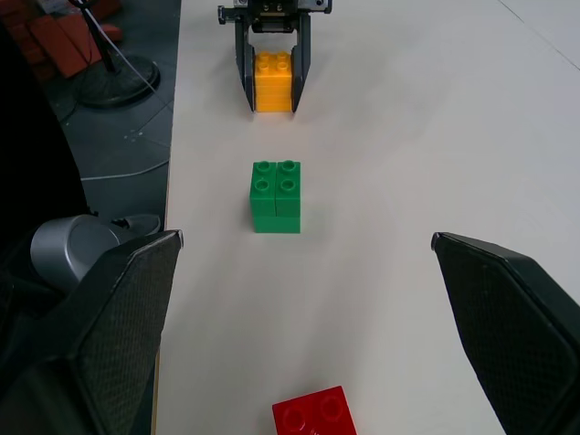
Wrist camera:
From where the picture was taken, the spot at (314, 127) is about 30 centimeters away.
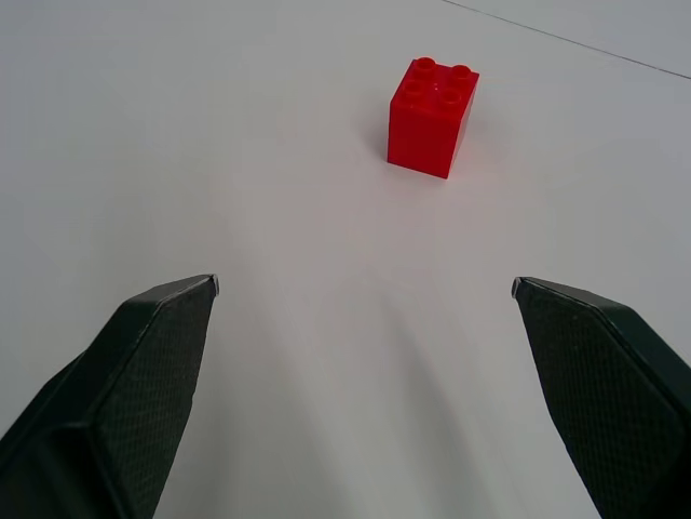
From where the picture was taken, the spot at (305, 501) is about 13 centimeters away.
